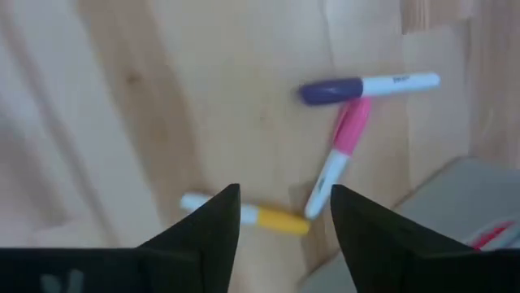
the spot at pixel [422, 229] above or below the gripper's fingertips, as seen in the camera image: Below.
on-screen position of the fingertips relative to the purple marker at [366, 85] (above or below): Below.
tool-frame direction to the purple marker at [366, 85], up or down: Up.
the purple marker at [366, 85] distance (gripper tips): 91 millimetres.
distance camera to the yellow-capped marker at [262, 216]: 179 millimetres.
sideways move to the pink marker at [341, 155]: Right 43 millimetres.
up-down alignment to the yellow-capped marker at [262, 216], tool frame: Down 51 millimetres.
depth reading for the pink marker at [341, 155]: 175 millimetres.
